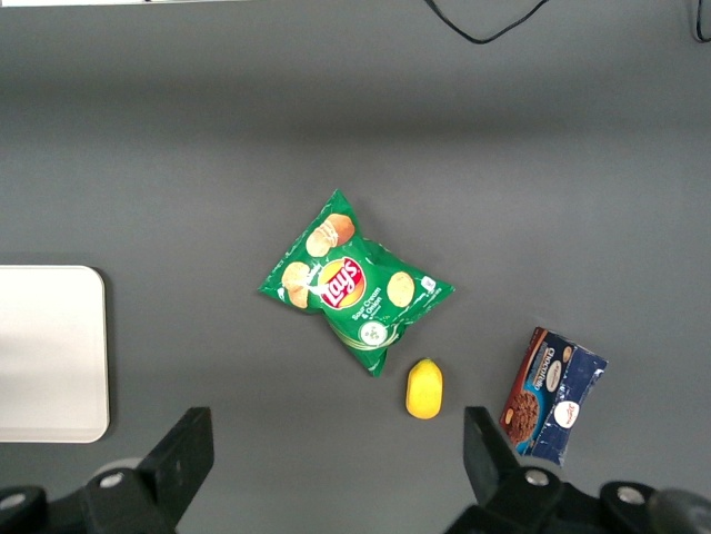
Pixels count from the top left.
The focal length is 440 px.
The point at (x=127, y=256): less than 44 cm from camera? Return JSON.
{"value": false}
Roughly how far is the point at (x=517, y=72) from the point at (x=397, y=168) in the actual scene (cm)? Return JSON.
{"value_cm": 19.7}
depth from camera for the point at (x=410, y=322)
In cm, please. Return JSON.
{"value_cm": 56.6}
Give me the range from the camera to the point at (x=442, y=443). In cm, please. Return JSON.
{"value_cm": 62.2}
How far away from the viewer does the point at (x=387, y=147) sit (cm)? Return JSON.
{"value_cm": 58.2}
